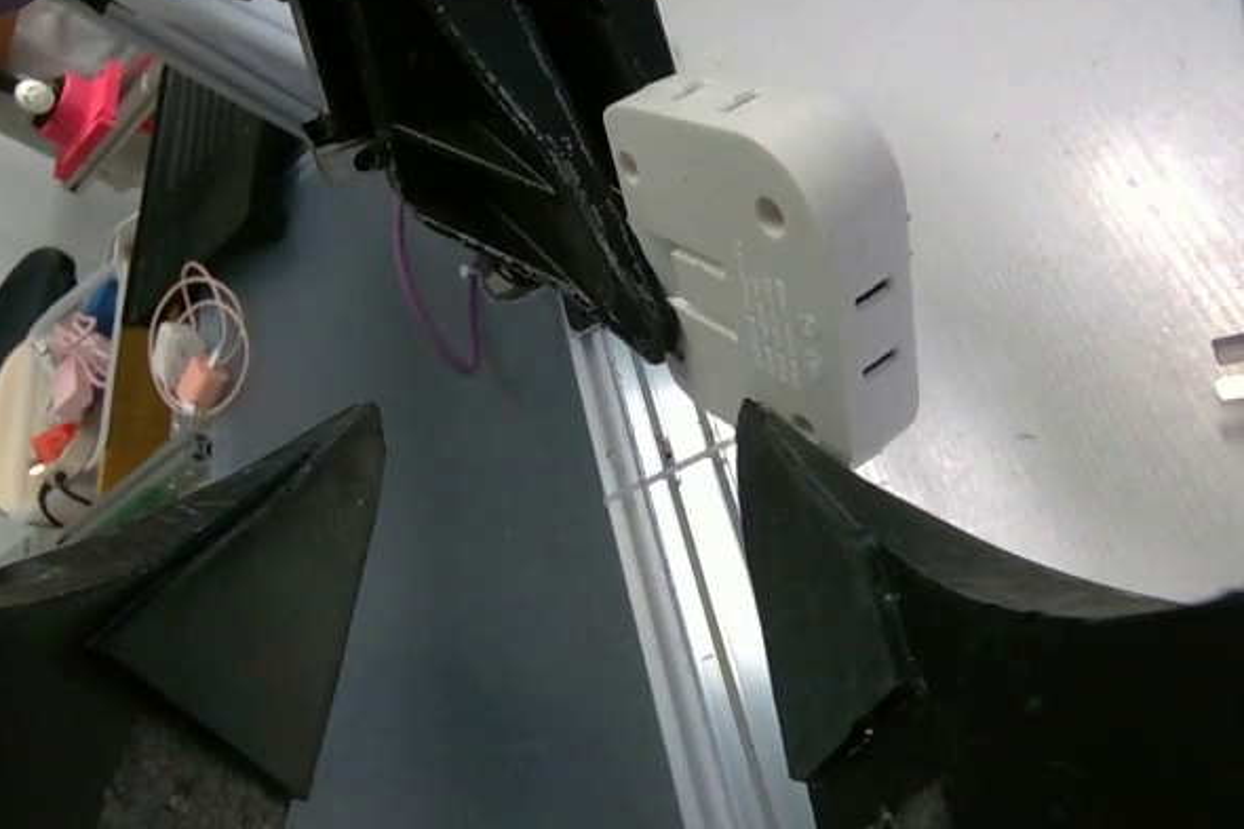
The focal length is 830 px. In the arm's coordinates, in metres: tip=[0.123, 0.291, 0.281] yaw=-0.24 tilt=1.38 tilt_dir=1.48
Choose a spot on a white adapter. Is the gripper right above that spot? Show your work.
White adapter: pixel (764, 195)
Spot straight below the gripper: (988, 590)
Error right in the image ≈ 0.052 m, after correcting for the viewing angle (in raw pixels, the point is left of the landing spot)
Error up in the image ≈ 0.018 m
Image right, in the arm's axes = (cos(yaw), sin(yaw)) = (cos(-0.24), sin(-0.24)) = (0.971, -0.238)
Image up, in the arm's axes = (-sin(yaw), cos(yaw)) = (0.238, 0.971)
Move = error right × image right + error up × image up = 0.052 × (0.971, -0.238) + 0.018 × (0.238, 0.971) = (0.055, 0.005) m
New position = tip + move = (0.123, 0.291) + (0.055, 0.005) = (0.178, 0.296) m
Length of the move = √(0.055² + 0.005²) = 0.055 m
Lined up (within 0.02 m)? 0.055 ≥ 0.02, so no
